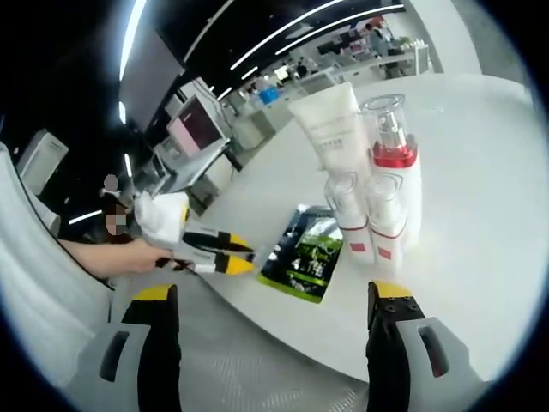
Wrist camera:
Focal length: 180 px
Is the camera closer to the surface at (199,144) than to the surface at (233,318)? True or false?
false
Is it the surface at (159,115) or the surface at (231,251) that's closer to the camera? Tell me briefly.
The closer one is the surface at (231,251).
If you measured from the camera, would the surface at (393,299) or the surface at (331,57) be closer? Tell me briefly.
The surface at (393,299), it seems.
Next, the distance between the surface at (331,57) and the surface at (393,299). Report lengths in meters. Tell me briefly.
I get 4.488 m.
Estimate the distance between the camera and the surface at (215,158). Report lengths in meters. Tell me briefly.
Estimated at 0.634 m.
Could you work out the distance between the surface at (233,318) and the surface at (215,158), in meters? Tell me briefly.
Straight line: 0.547 m.
